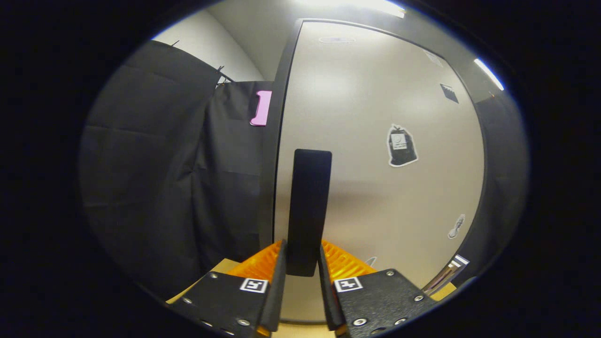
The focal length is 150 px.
- For a time-of-flight sensor at the lens, would the black-and-white sticker at <347, 284> or the black bag sticker at <401, 148> return its echo earlier? Answer the black-and-white sticker at <347, 284> or the black bag sticker at <401, 148>.
- the black-and-white sticker
- Should a centred tool travel towards or away from the left side of the frame to grab the black bag sticker at <401, 148>?
- away from
- A list sorted from nearest to farthest from the camera puts the black-and-white sticker at <347, 284> before the black vertical handle. Is that order wrong or correct?
- correct
